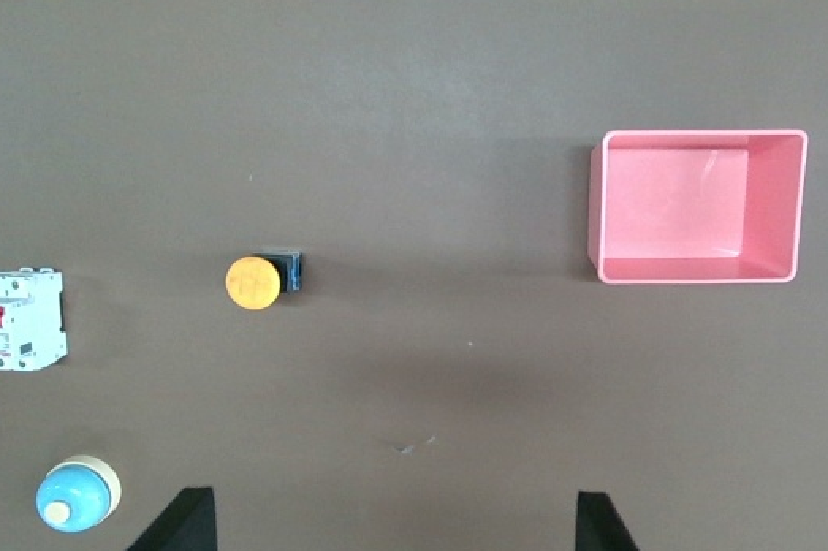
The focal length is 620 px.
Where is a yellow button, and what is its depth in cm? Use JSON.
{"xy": [254, 277], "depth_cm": 44.2}
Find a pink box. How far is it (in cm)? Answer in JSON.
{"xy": [689, 206], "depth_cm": 50.3}
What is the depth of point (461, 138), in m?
0.497
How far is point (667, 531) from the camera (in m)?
0.559
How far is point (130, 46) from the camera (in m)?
0.486
